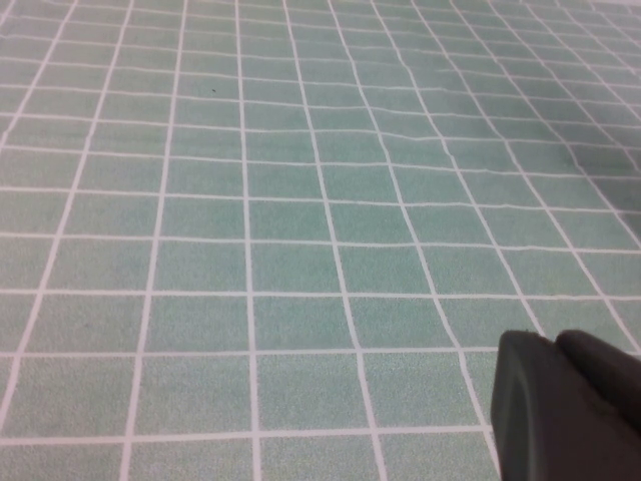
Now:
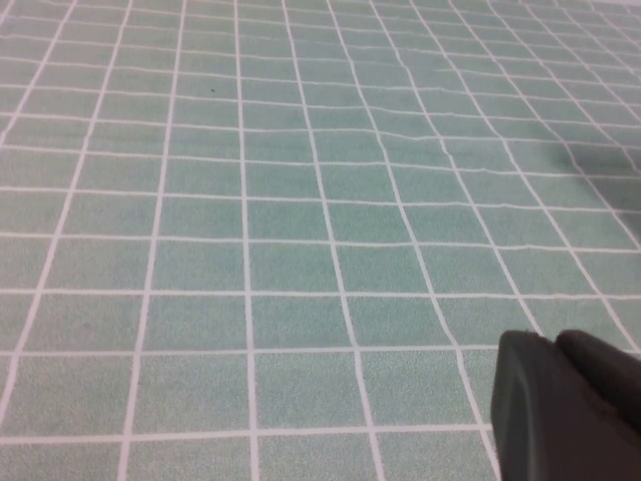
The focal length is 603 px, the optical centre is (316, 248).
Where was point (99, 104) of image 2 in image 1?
[101, 104]
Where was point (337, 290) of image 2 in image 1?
[339, 290]
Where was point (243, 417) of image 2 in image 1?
[245, 418]
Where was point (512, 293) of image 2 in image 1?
[515, 293]
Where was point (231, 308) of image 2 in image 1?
[233, 308]
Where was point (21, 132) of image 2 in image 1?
[23, 133]
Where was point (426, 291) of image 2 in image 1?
[428, 291]
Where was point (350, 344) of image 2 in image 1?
[352, 345]
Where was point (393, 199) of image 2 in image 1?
[394, 200]
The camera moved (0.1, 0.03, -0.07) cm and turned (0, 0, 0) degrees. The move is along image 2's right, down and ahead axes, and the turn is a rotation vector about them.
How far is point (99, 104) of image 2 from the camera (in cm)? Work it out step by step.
Match in image 1: (101, 104)
Lens distortion: small
With the camera's turn undone = (101, 104) rotated by (0, 0, 0) degrees = (101, 104)
Parallax in x = 101 − 99 = 2 px, too small to triangulate
Depth by eye ≈ 38.6 cm
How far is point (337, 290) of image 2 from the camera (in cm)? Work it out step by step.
Match in image 1: (339, 290)
Lens distortion: small
With the camera's turn undone = (339, 290) rotated by (0, 0, 0) degrees = (339, 290)
Parallax in x = 339 − 337 = 2 px, too small to triangulate
Depth by eye ≈ 28.8 cm
